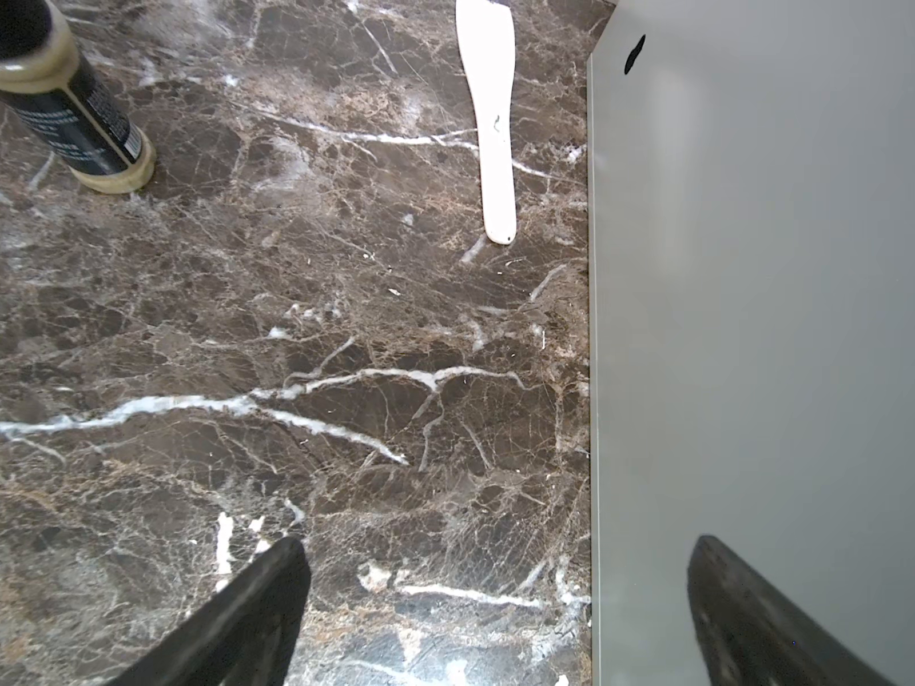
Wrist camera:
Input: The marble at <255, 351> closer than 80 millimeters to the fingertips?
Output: no
